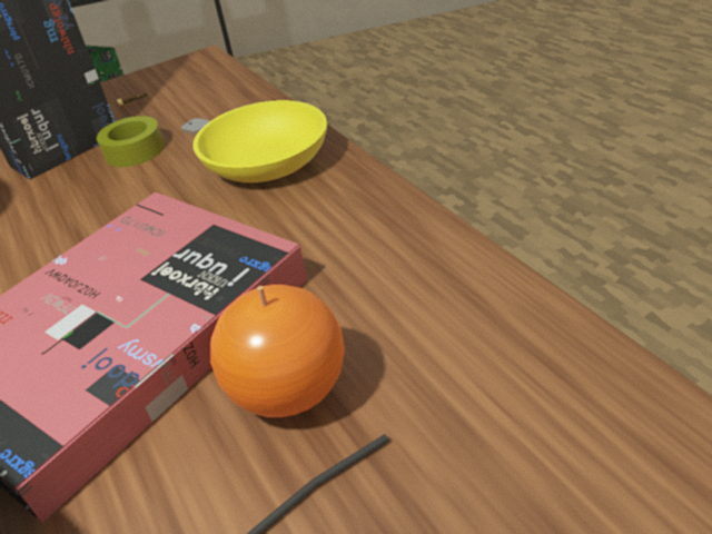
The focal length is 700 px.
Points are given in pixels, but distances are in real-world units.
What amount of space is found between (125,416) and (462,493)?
15.9 cm

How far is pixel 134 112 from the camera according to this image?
24.89 inches

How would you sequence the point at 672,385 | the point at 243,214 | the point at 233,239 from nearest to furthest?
the point at 672,385 → the point at 233,239 → the point at 243,214

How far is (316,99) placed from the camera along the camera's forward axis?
2405 mm

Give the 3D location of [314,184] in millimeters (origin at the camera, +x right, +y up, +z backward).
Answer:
(-30, 59, -497)

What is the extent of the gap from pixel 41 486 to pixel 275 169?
0.252 meters

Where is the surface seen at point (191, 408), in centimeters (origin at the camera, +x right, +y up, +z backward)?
(-8.1, -7.0, -34.8)

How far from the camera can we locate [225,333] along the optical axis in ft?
1.020

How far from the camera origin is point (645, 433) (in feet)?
0.993

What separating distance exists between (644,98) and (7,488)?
2150 mm

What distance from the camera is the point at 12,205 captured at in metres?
0.531

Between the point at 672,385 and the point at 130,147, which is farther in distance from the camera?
the point at 130,147

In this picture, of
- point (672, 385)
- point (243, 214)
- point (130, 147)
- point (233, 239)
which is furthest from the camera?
point (130, 147)

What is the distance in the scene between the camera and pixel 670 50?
7.672 ft

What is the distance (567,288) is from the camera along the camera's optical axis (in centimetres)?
151.1

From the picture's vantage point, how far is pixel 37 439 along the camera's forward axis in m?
0.311

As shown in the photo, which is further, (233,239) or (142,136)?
(142,136)

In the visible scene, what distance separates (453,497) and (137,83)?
542mm

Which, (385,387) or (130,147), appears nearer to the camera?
(385,387)

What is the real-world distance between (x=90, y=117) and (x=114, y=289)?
0.245 metres

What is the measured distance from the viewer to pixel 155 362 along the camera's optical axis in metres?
0.339

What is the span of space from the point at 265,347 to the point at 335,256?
137mm

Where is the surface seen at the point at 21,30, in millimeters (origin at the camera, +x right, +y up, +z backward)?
(-244, 173, -513)
